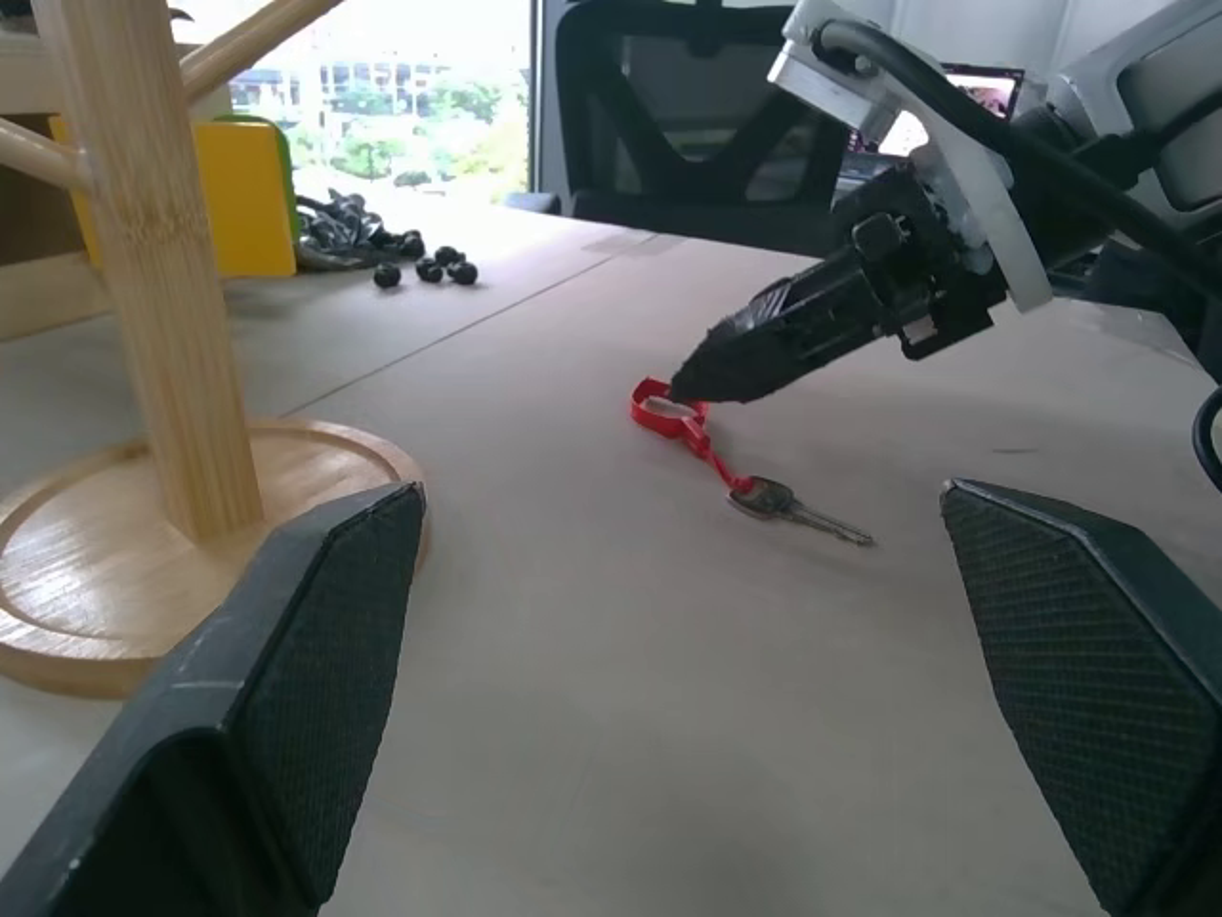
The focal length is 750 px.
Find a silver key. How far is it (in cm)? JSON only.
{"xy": [770, 501], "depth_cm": 26.3}
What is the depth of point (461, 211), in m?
0.720
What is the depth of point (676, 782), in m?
0.159
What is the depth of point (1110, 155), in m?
0.206
